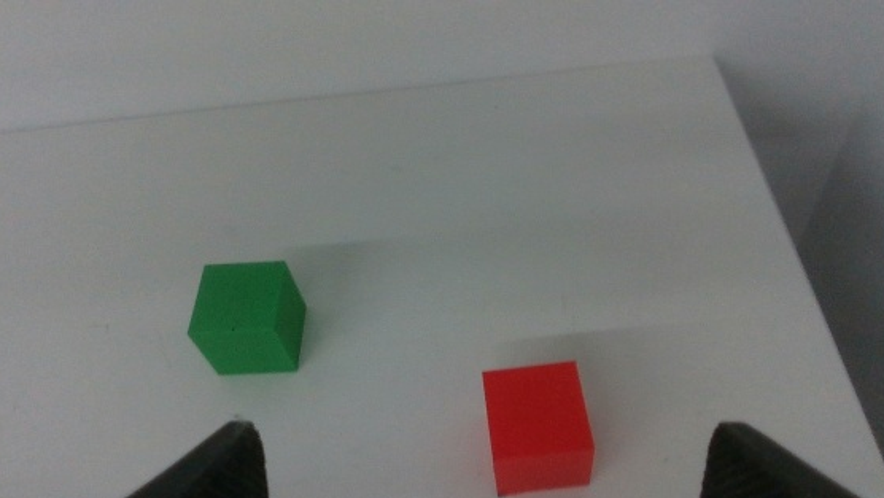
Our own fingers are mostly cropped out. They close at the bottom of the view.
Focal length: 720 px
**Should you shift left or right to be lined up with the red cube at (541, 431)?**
right

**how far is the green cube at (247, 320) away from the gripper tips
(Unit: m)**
0.316

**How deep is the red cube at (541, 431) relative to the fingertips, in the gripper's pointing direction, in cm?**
20.6

